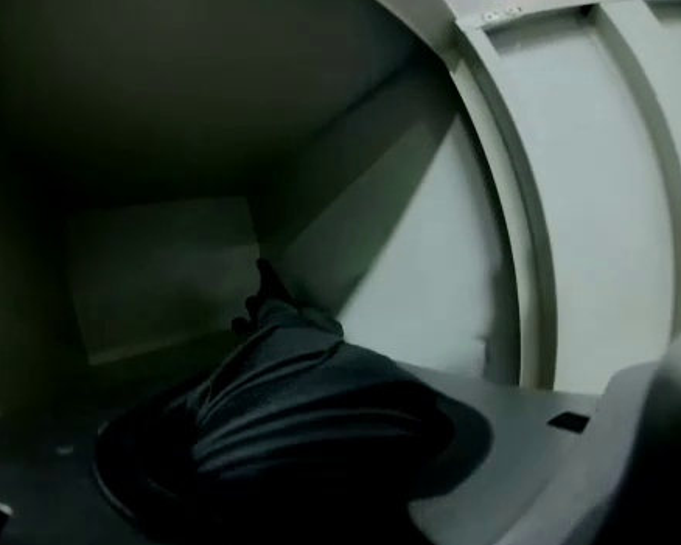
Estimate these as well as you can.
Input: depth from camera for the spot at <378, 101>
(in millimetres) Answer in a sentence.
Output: The z-distance from the camera to the spot at <378, 101> is 175 mm.
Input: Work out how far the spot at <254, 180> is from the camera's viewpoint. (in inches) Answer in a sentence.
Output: The spot at <254, 180> appears at a camera distance of 12.9 in.
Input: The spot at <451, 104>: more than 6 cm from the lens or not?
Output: Yes.
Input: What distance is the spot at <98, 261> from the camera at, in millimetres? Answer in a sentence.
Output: The estimated depth of the spot at <98, 261> from the camera is 229 mm.
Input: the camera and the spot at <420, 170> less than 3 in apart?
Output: No.
